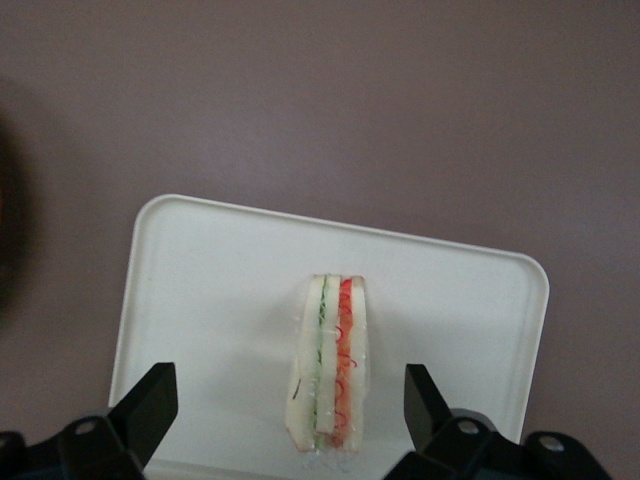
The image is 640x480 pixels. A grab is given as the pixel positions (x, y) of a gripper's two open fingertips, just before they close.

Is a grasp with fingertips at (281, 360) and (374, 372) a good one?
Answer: Yes

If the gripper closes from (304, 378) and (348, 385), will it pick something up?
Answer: No

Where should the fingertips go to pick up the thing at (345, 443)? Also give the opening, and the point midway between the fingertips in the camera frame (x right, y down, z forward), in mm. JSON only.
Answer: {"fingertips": [[281, 355], [375, 361]], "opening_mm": 74, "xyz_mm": [4, 89, 306]}

